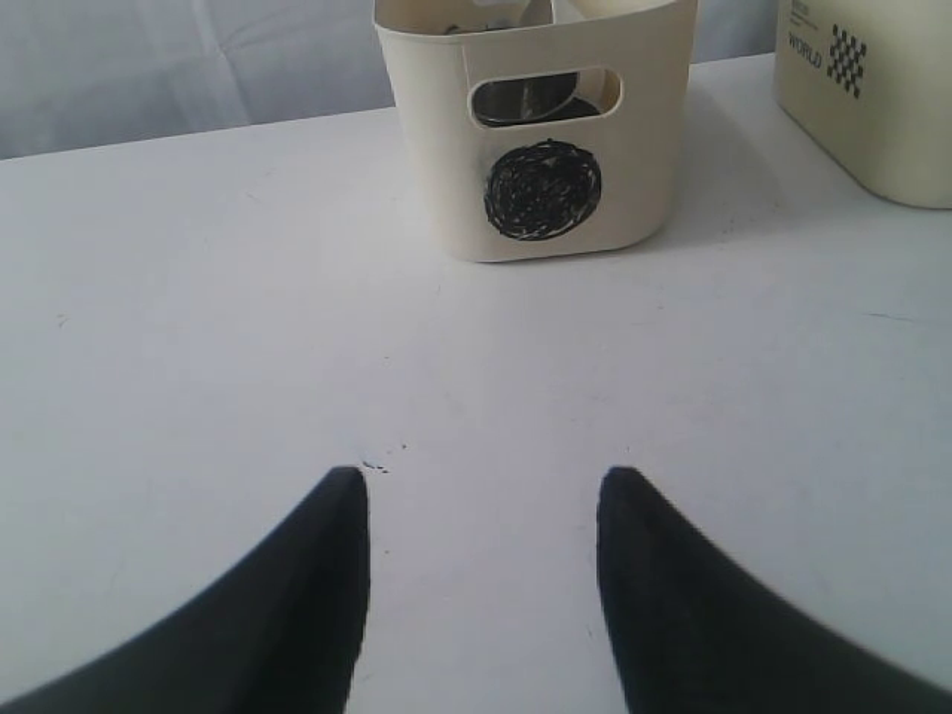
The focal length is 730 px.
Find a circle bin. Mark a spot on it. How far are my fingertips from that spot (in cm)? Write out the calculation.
Where the fingertips would meet: pixel (483, 518), depth: about 12.0 cm
Circle bin: pixel (567, 182), depth: about 40.7 cm
Ahead = object depth - fingertip depth = 40.7 - 12.0 = 28.7 cm
Right of the fingertips: about 5.0 cm
Down from the fingertips: about -11.1 cm
Distance = sqrt(ahead^2 + right^2 + down^2) = sqrt(28.7^2 + 5.0^2 + (-11.1)^2) = 31.2 cm
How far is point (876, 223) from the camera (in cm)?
44.5
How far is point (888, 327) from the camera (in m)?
0.369
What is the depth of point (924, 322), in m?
0.370
